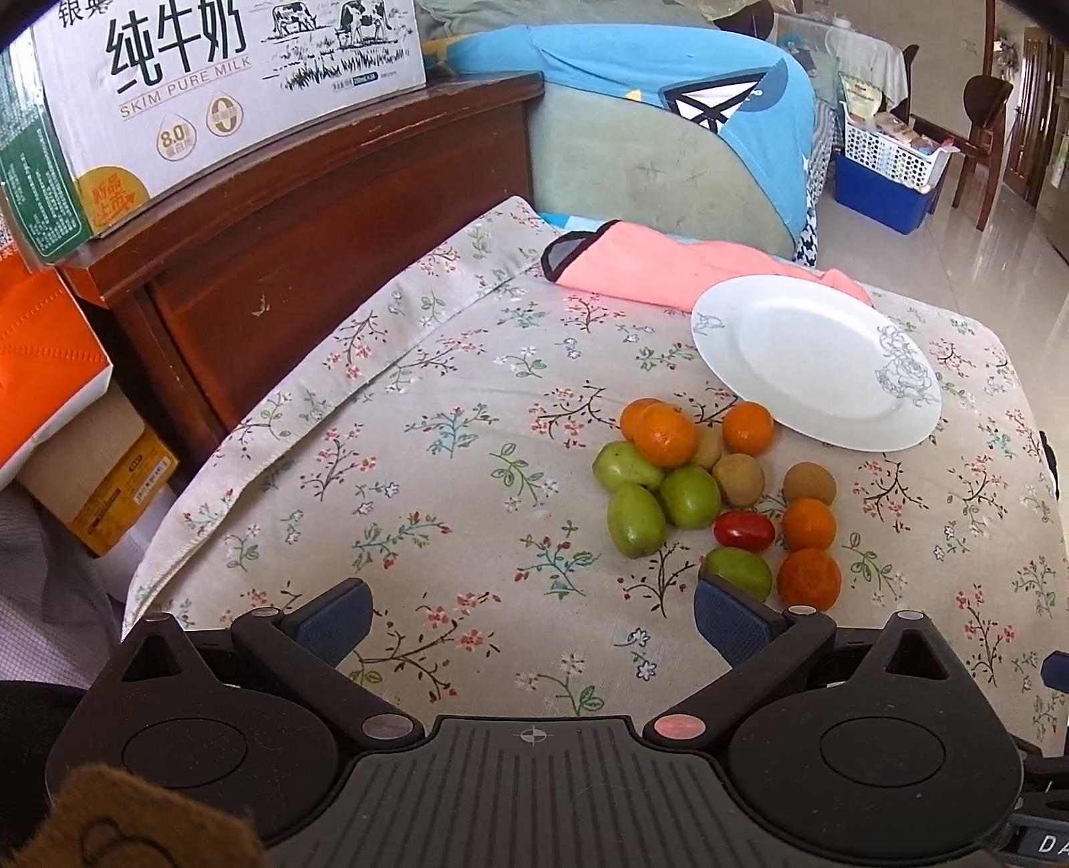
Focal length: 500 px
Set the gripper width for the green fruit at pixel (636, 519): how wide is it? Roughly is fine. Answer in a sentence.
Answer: The width across the green fruit at pixel (636, 519) works out to 1 inch.
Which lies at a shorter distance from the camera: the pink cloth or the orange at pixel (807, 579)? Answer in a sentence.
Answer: Depth-wise, of the pink cloth and the orange at pixel (807, 579), the nearer is the orange.
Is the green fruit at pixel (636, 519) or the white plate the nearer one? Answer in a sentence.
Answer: When the green fruit at pixel (636, 519) and the white plate are compared by distance to the camera, the closer is the green fruit.
